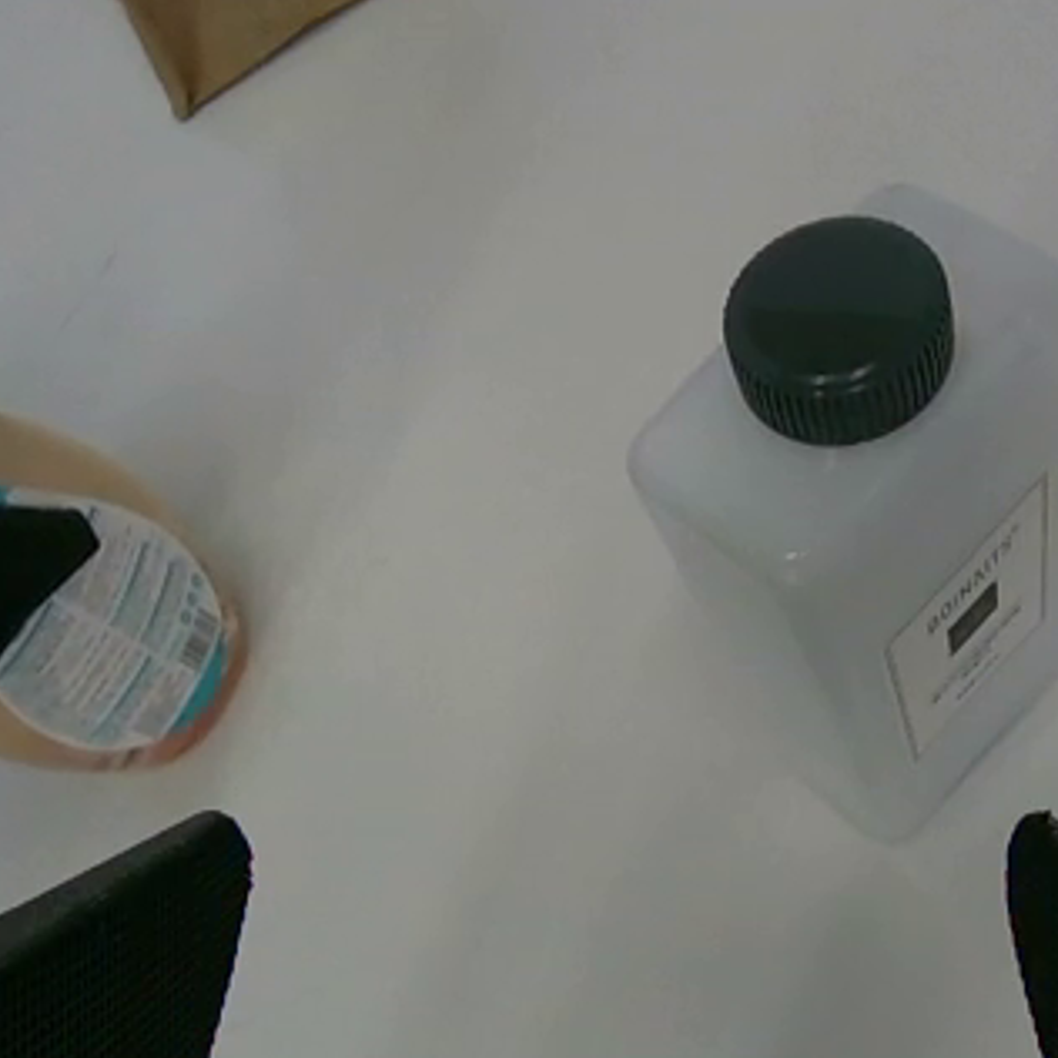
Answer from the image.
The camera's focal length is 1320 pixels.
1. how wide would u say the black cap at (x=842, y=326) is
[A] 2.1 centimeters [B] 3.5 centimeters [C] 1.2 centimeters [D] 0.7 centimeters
B
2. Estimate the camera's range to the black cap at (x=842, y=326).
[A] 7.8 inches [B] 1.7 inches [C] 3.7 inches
A
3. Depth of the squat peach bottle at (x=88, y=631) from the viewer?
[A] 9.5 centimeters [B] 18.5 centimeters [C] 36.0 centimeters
C
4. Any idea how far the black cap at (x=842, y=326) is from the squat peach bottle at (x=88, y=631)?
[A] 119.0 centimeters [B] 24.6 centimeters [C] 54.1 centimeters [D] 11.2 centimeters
B
